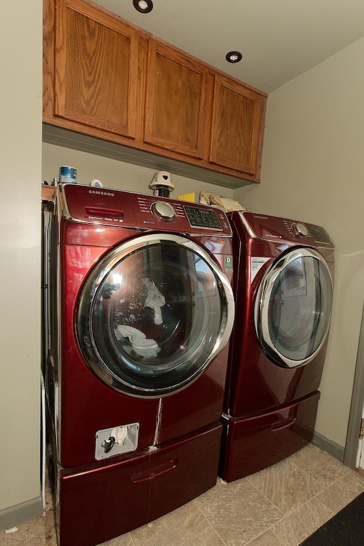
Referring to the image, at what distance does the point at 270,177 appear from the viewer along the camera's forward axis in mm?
2197

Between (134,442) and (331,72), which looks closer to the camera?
(134,442)

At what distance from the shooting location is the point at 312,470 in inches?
60.9

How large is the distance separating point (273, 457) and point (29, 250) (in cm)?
161

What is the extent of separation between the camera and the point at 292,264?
1438 millimetres

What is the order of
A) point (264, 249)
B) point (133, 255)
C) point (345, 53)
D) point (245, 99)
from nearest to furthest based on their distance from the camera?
point (133, 255) → point (264, 249) → point (345, 53) → point (245, 99)

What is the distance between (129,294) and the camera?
1.04 m

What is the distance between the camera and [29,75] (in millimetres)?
1103

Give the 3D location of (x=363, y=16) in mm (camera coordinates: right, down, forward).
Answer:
(923, -1301, 1518)

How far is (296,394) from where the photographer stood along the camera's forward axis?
1575mm

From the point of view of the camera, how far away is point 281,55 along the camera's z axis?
184cm

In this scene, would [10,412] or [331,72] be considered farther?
[331,72]

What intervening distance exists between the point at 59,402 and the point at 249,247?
38.6 inches

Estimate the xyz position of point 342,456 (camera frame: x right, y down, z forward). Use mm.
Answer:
(934, 1068, 1608)

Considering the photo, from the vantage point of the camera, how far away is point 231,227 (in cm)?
135

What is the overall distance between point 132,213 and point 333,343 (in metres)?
1.43

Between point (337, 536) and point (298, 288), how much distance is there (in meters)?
1.09

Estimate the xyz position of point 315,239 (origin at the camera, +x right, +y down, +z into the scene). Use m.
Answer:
(0.74, -0.18, 1.59)

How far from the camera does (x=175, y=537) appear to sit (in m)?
1.15

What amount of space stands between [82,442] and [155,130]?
1650mm

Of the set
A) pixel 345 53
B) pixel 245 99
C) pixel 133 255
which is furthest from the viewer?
pixel 245 99

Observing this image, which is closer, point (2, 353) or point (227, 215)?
point (2, 353)

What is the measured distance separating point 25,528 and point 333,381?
1.70 m
